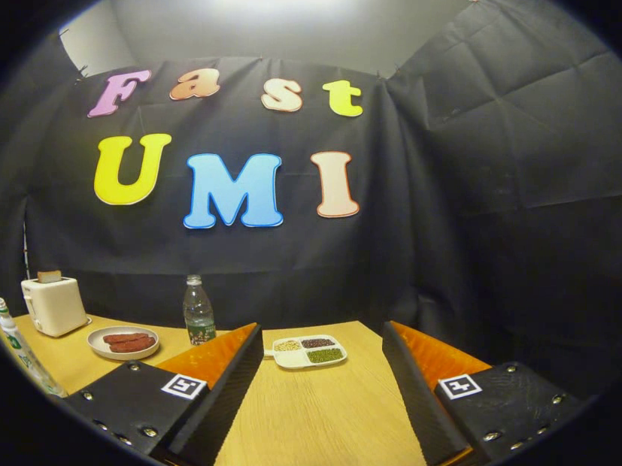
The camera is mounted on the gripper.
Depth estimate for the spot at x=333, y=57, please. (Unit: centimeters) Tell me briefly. Approximately 86.1 cm.
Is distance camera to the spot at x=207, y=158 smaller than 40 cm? No.
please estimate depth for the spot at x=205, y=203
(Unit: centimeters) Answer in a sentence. Its depth is about 78.3 cm.
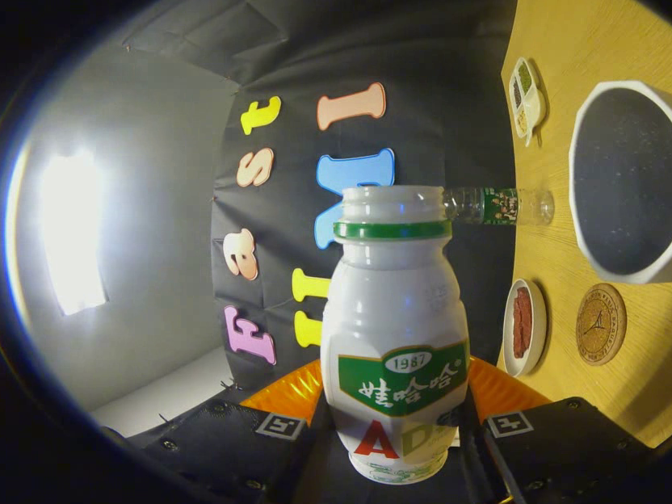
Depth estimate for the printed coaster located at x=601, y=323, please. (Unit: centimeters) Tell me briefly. Approximately 12.8 cm.
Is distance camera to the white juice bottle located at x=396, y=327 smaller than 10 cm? Yes.
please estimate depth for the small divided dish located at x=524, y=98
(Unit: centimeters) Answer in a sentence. Its depth is about 30.8 cm.
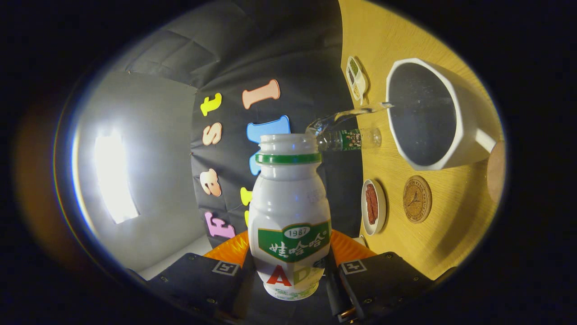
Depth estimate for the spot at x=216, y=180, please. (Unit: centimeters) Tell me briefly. Approximately 98.3 cm.
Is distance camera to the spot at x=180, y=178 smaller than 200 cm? Yes.
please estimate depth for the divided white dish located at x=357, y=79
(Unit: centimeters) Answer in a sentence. Its depth is about 36.3 cm.
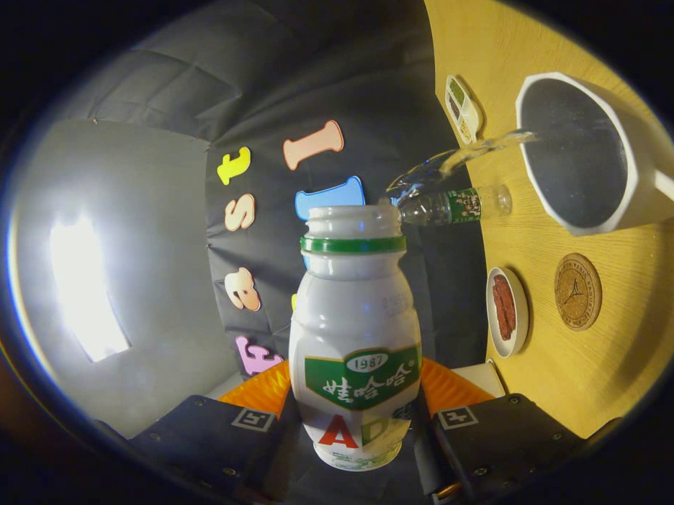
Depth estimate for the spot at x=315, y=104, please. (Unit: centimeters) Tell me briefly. Approximately 78.3 cm.
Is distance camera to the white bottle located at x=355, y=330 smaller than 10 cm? Yes.
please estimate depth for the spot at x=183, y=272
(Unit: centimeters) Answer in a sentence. Its depth is about 111.3 cm.
